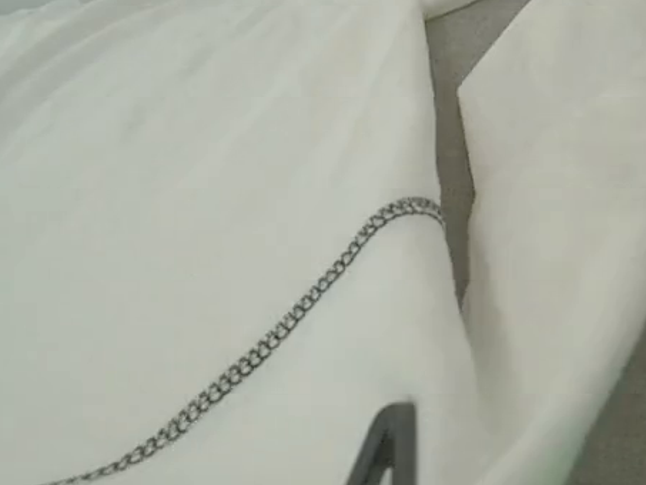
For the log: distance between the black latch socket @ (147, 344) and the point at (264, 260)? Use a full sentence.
There isn't a black latch socket in this view.
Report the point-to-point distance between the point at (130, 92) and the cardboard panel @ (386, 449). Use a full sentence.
This image doesn't seem to have a cardboard panel in it.
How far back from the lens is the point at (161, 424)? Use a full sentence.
By my estimate, the point at (161, 424) is 19.4 cm from the camera.
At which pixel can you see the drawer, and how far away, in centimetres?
I can't see the drawer here.
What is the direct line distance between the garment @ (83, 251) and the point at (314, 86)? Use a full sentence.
distance from the garment @ (83, 251) to the point at (314, 86) is roughly 10.5 cm
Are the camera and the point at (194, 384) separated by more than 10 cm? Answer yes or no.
Yes
